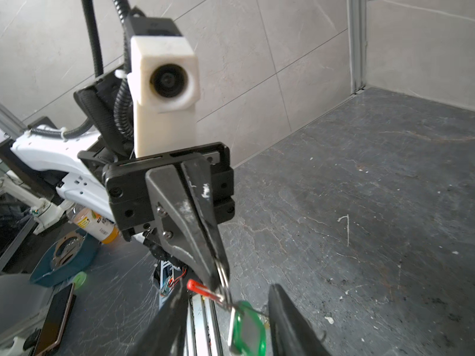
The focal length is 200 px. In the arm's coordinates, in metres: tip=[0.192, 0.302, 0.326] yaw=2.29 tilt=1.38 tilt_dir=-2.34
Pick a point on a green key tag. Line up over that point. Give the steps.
Green key tag: pixel (247, 336)
Where the gripper would land: (238, 305)
Gap right in the image ≈ 0.001 m
Gap up in the image ≈ -0.010 m
Image right, in the arm's axes = (cos(yaw), sin(yaw)) = (cos(2.29), sin(2.29)) = (-0.659, 0.752)
Image up, in the arm's axes = (-sin(yaw), cos(yaw)) = (-0.752, -0.659)
Move = gap right · image right + gap up · image up = 0.001 · (-0.659, 0.752) + (-0.010) · (-0.752, -0.659) = (0.007, 0.007) m
Target = tip + move = (0.192, 0.302) + (0.007, 0.007) = (0.199, 0.309) m
Distance to move = √(0.007² + 0.007²) = 0.010 m
Already lined up (within 0.02 m)? 0.010 < 0.02, so yes
